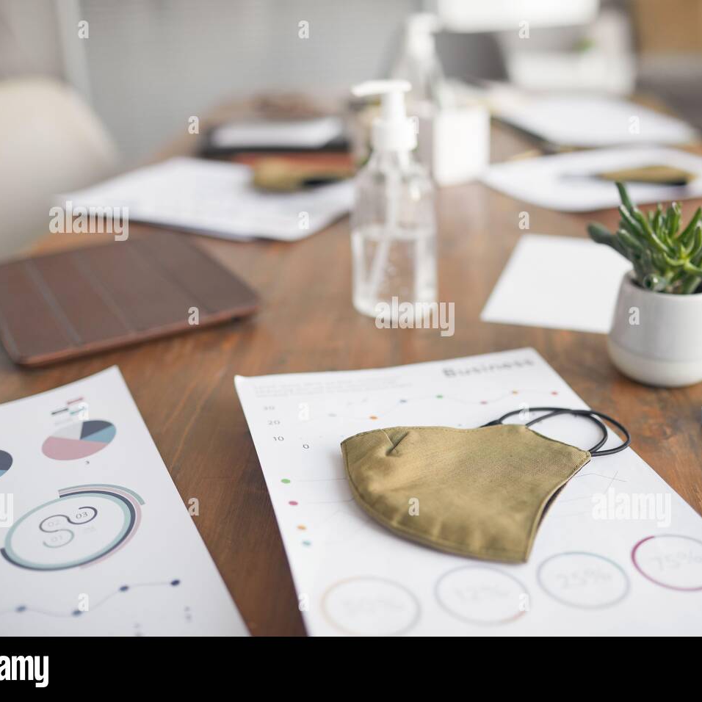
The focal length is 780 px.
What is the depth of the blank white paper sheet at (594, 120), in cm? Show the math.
Opposite edges: (498, 118), (688, 125)
True size ≈ 36.3 cm
Size in the image = √((688 - 498)² + (125 - 118)²) = 190 px
Distance = focal length × true size / size in the image = 780 × 36.3 / 190 = 149.0 cm
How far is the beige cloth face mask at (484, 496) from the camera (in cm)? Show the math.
Opposite edges: (348, 485), (629, 445)
True size ≈ 17.7 cm
Size in the image = √((629 - 348)² + (485 - 445)²) = 284 px
Distance = focal length × true size / size in the image = 780 × 17.7 / 284 = 48.6 cm
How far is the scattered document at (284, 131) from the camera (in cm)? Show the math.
Opposite edges: (208, 140), (345, 132)
True size ≈ 24.6 cm
Size in the image = √((345 - 208)² + (140 - 132)²) = 137 px
Distance = focal length × true size / size in the image = 780 × 24.6 / 137 = 140.1 cm
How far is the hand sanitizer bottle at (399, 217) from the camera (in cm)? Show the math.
Opposite edges: (394, 79), (392, 325)
True size ≈ 25.3 cm
Size in the image = √((394 - 392)² + (325 - 79)²) = 246 px
Distance = focal length × true size / size in the image = 780 × 25.3 / 246 = 80.2 cm
